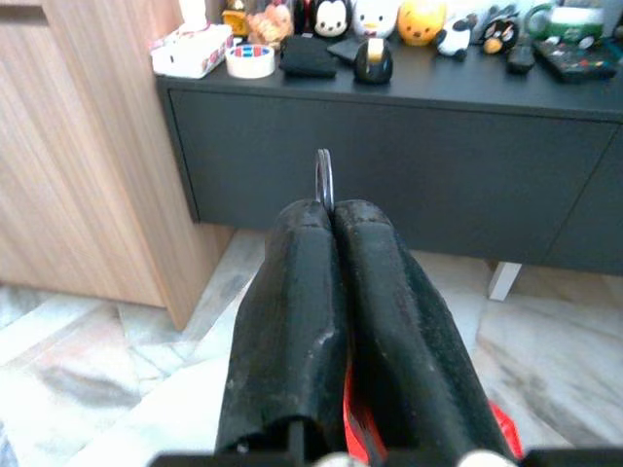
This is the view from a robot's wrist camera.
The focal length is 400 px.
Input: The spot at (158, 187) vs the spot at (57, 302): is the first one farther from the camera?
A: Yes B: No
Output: B
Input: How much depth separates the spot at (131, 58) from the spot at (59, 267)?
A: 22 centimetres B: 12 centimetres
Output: A
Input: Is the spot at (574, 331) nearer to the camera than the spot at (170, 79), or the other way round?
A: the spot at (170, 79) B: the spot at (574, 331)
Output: A
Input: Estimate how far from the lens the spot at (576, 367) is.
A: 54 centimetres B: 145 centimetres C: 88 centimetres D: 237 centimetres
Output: C
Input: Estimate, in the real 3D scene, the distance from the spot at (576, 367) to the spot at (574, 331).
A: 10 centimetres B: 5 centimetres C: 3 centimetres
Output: A
